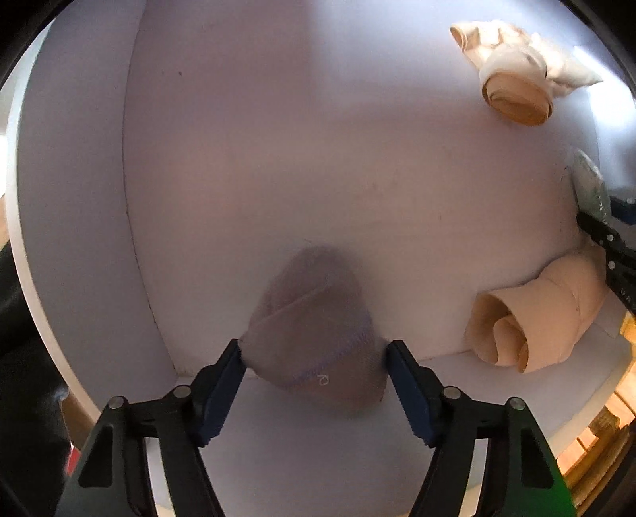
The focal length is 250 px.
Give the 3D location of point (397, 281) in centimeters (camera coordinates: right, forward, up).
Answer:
(5.2, 15.2, -0.4)

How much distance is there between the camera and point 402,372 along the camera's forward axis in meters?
0.092

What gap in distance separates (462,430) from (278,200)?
0.137 meters

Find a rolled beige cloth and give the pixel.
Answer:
(533, 326)

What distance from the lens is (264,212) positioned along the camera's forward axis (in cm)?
13.6

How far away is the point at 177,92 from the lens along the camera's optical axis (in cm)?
10.5

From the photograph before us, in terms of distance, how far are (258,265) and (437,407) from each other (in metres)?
0.121

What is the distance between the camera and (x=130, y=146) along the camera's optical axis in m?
0.112

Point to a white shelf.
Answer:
[79,222]

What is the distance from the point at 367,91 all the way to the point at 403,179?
0.059m

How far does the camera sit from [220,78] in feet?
0.346

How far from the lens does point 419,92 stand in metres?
0.111

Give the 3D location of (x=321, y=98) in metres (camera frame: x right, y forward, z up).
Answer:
(0.003, 0.114, 0.102)

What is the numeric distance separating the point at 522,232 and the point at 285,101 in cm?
19.7

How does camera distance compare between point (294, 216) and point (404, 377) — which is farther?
point (294, 216)

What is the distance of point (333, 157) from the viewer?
0.127 meters

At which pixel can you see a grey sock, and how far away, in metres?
(318, 330), 0.099 metres

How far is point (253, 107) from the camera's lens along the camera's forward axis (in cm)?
11.4
